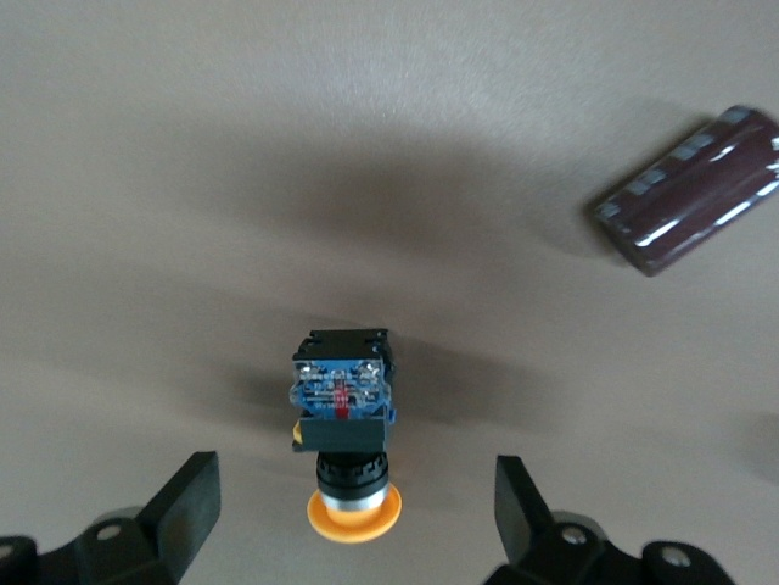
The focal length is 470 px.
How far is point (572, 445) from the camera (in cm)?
20.4
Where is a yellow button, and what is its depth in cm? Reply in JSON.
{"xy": [343, 428], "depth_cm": 17.5}
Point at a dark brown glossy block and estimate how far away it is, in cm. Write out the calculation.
Pixel: (691, 188)
Edge pixels: (669, 149), (723, 227)
Apparent size = sqrt((723 - 669)^2 + (227 - 149)^2) = 95 px
Actual size: about 3.0 cm
Depth = focal length * actual size / apparent size = 470 * 3.0 / 95 = 14.8 cm
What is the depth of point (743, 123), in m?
0.141
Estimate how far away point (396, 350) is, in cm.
19.6
